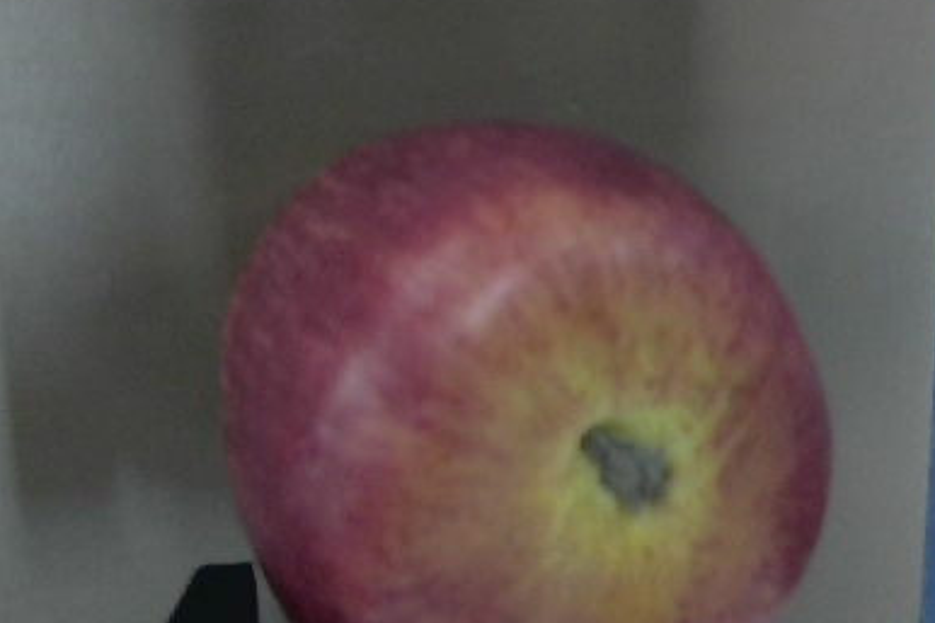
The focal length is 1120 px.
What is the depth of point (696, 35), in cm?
18.4
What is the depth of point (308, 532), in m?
0.119
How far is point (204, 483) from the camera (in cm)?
17.2
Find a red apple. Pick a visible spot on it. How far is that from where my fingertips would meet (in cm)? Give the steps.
Where the fingertips would meet: pixel (592, 584), depth ≈ 16.0 cm
Red apple: pixel (524, 432), depth ≈ 11.7 cm
Forward = object depth − fingertip depth = 11.7 − 16.0 = -4.3 cm
Right of the fingertips ≈ -1.0 cm
Down from the fingertips ≈ -3.1 cm
Total distance = √(forward² + right² + down²) = √((-4.3)² + (-1.0)² + (-3.1)²) = 5.4 cm
